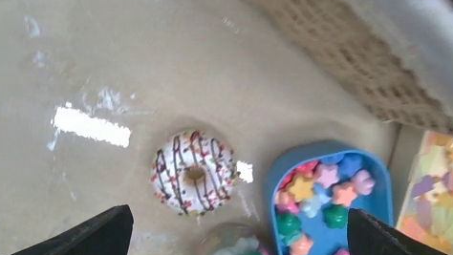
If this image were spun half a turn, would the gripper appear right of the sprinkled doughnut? No
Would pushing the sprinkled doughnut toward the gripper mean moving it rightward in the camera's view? Yes
